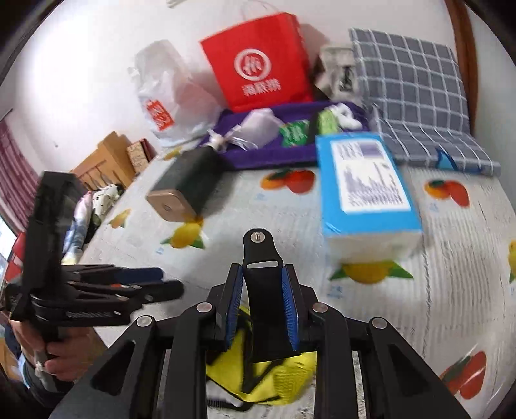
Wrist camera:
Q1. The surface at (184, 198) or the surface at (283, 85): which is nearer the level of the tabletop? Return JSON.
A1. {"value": "surface at (184, 198)"}

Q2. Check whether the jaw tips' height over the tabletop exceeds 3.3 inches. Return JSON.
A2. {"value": false}

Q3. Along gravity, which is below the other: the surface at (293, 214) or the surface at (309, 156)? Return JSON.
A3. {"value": "surface at (293, 214)"}

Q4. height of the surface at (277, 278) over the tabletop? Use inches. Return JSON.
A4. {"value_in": 3.1}

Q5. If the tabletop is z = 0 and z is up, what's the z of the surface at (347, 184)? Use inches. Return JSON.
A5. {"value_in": 2.3}

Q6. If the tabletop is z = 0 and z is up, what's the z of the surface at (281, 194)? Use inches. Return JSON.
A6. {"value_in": 0.0}

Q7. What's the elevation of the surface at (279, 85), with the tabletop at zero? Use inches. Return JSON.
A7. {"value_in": 3.5}

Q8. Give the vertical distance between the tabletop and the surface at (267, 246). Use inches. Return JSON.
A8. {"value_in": 3.1}

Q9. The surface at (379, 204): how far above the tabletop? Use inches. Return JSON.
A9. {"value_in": 2.2}

